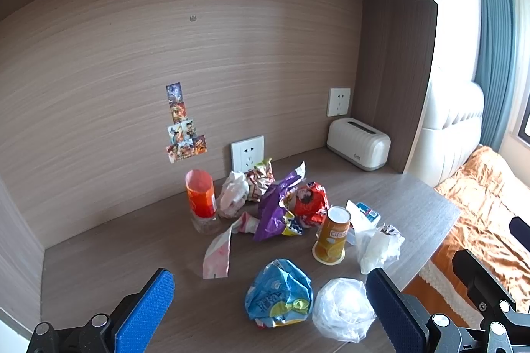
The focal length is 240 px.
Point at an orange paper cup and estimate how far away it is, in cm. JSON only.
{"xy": [331, 235], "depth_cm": 33.9}
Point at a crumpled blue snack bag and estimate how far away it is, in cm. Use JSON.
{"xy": [279, 294], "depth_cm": 26.7}
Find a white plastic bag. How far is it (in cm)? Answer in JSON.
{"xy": [376, 246], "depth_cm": 33.3}
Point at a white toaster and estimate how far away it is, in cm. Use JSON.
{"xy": [359, 142], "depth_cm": 56.4}
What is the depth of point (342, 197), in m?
0.506
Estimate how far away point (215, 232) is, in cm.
42.2
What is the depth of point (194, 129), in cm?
44.3
